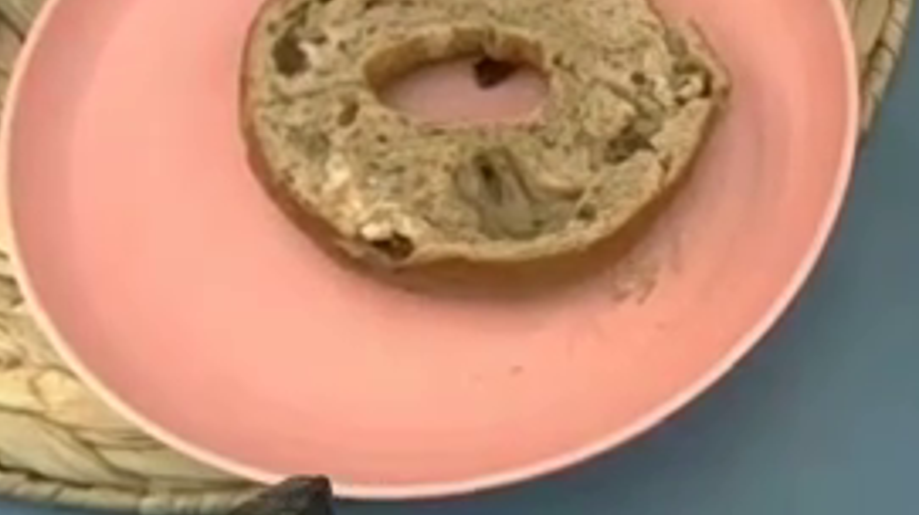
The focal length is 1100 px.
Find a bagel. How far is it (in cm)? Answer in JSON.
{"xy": [422, 194], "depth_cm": 24.1}
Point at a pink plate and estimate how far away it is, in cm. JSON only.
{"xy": [300, 371], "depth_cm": 25.1}
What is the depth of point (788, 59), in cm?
26.0
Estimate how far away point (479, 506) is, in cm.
25.6
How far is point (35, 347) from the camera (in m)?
0.27
